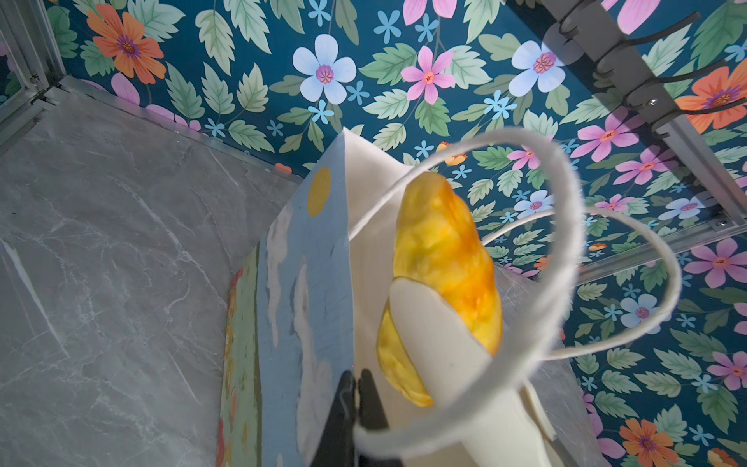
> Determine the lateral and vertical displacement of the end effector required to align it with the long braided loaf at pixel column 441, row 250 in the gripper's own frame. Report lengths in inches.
right 1.4 inches, then up 1.3 inches
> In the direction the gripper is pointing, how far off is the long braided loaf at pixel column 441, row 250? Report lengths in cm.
3.5 centimeters
